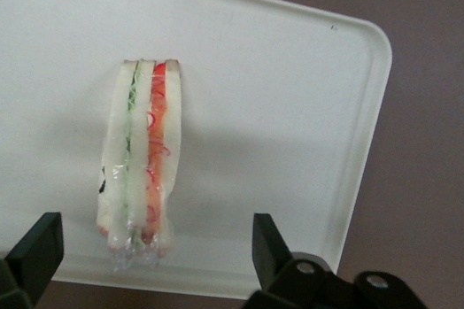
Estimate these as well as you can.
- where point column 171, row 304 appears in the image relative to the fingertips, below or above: below
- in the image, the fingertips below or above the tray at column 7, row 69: below
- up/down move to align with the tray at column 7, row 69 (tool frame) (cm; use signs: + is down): -6.6
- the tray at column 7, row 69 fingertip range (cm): 18.5
